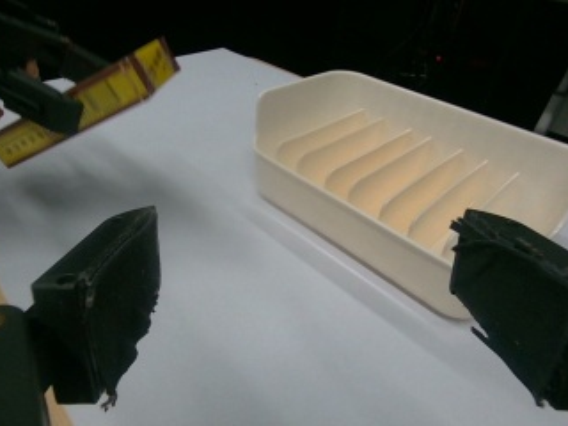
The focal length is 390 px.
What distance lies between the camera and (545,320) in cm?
7.1

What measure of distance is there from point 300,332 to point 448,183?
18.7 cm

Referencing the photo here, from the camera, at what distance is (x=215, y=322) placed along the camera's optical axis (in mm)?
250

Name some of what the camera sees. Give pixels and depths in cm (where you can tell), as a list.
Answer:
- carton (82, 98): 21.2 cm
- tray (414, 178)

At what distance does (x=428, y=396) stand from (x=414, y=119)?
0.24 meters

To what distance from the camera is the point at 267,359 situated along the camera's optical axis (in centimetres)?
23.3

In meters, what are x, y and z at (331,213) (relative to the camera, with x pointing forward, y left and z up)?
(0.300, -0.036, -0.001)

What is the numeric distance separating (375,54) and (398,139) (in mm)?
1473

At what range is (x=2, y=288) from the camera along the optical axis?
10.00 inches

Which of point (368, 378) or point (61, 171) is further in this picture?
point (61, 171)

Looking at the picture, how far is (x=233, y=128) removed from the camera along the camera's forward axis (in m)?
0.47

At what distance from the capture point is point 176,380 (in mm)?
217

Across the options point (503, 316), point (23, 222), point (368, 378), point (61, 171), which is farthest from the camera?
point (61, 171)

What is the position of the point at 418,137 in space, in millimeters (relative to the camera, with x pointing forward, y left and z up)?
(364, -124, 70)

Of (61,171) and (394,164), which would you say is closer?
(394,164)

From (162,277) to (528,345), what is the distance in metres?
0.24

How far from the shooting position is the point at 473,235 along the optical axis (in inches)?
3.48

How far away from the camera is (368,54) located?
1674 mm
